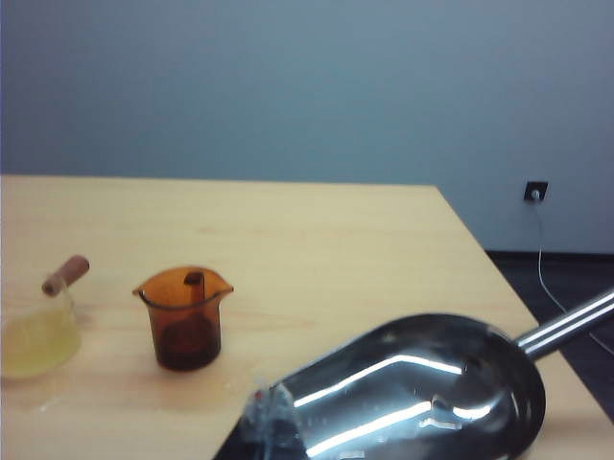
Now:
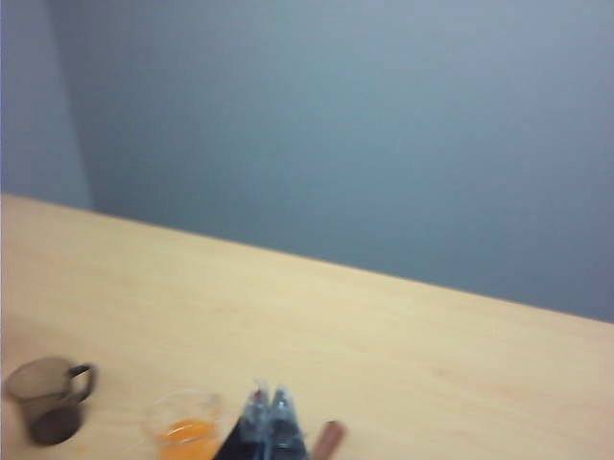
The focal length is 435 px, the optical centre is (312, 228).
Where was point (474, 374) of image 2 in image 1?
[236, 224]
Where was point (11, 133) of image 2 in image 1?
out of view
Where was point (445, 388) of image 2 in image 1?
[209, 236]
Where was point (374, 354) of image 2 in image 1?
[144, 226]
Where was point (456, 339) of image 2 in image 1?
[224, 207]
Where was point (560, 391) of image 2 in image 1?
[305, 222]
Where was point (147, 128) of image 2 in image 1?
out of view
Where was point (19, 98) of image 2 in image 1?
out of view
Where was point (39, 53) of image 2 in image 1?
out of view
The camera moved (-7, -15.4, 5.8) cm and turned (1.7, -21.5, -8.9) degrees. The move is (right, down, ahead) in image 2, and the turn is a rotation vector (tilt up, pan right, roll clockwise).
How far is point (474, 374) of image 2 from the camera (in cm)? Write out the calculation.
Same point in image 1: (236, 224)
Lens distortion: small
With the camera's turn undone = (236, 224) rotated by (-1.7, 21.5, 8.9) degrees = (401, 238)
Shift in y = 238 - 374 = -136 px
Pixels from centre = 238 - 228 = 10 px
Depth = (focal length * move down - pixels from centre * move ahead) / shift = (435 * (-15.4) - 10 * 5.8) / (-136) = (-6699 - 58) / (-136) = -6757 / (-136) = 49.7 cm
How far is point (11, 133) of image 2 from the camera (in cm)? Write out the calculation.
Same point in image 1: out of view, so can't triangulate
Depth ≈ 215.3 cm
